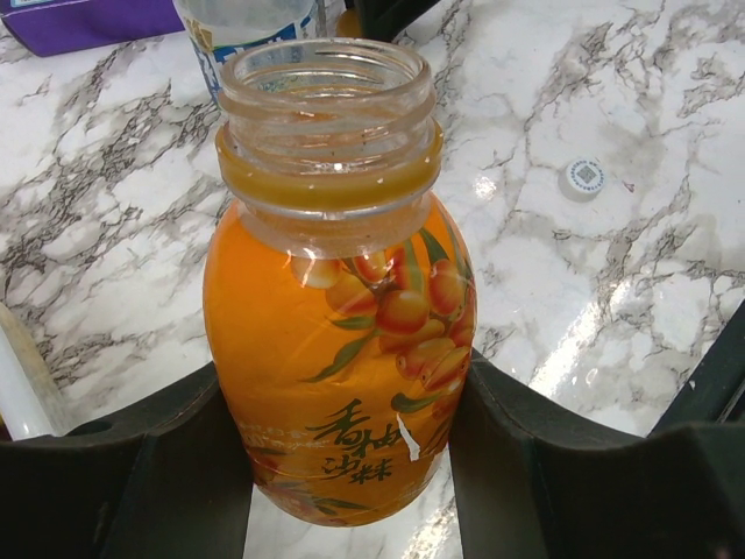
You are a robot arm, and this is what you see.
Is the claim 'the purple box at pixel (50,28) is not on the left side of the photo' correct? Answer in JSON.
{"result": "no"}
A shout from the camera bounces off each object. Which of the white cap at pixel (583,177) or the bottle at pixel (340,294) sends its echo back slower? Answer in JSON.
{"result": "the white cap"}
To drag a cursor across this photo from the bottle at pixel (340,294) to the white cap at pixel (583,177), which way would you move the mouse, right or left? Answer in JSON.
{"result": "right"}
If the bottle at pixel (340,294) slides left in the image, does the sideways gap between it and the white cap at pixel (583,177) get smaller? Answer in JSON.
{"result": "no"}
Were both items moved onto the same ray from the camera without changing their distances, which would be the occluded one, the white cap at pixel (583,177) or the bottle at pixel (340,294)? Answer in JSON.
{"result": "the white cap"}
